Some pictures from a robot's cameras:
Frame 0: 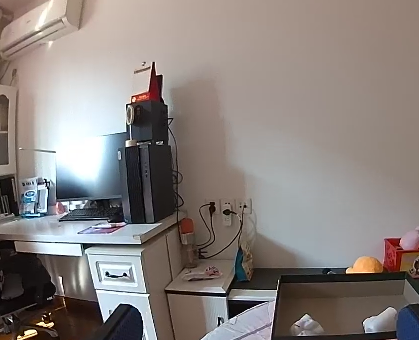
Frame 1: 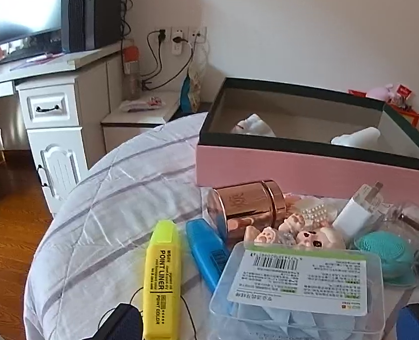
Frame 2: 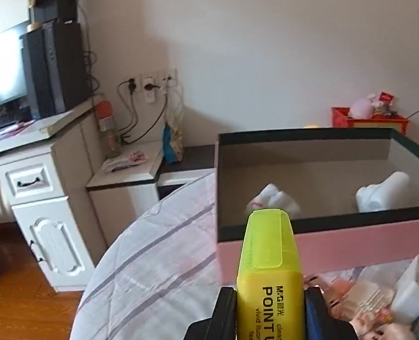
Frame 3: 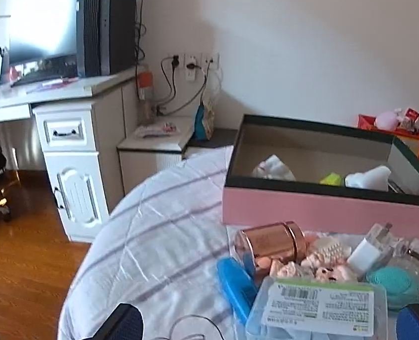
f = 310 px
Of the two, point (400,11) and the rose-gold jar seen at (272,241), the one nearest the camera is the rose-gold jar seen at (272,241).
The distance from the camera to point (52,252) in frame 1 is 0.23 metres.
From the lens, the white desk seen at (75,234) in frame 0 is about 1.34 metres away.
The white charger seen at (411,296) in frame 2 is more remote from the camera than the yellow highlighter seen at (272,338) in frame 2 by 0.08 metres.
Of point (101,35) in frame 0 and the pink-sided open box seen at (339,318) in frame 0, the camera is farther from point (101,35) in frame 0.
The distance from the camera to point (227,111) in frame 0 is 1.65 metres.
